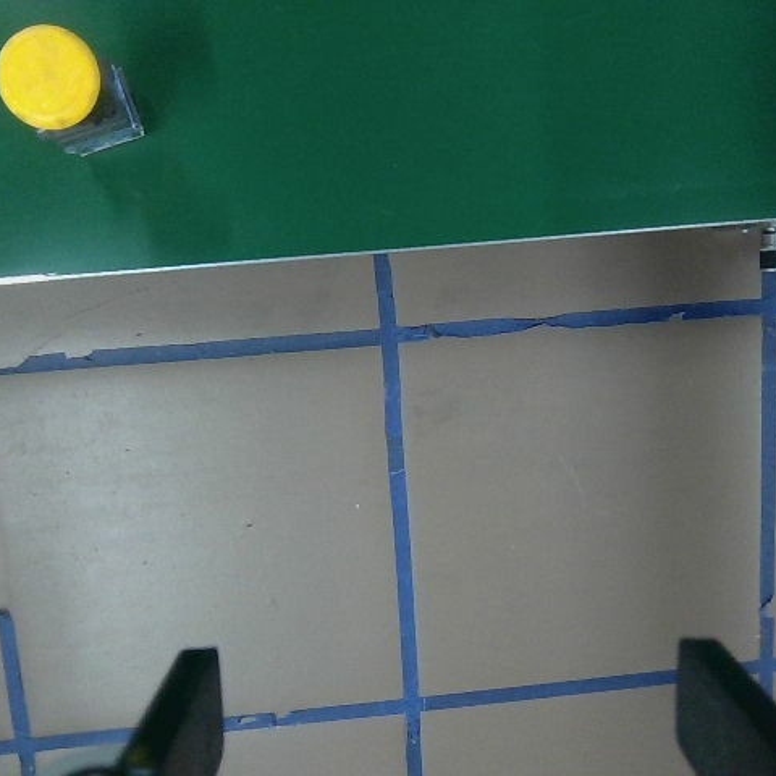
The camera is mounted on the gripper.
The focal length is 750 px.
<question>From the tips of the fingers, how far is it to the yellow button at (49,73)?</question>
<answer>28.2cm</answer>
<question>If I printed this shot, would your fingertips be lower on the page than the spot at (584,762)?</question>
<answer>no</answer>
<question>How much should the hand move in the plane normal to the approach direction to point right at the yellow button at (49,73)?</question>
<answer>left: 15.2cm; up: 17.0cm</answer>
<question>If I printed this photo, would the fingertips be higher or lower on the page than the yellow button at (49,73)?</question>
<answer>lower</answer>
